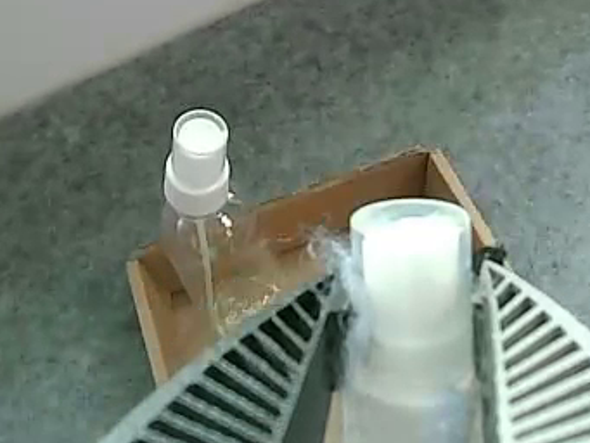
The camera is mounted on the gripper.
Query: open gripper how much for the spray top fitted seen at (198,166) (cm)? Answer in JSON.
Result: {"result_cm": 2.1}
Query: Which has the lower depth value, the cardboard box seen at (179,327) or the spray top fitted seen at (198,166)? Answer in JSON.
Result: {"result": "spray top fitted"}
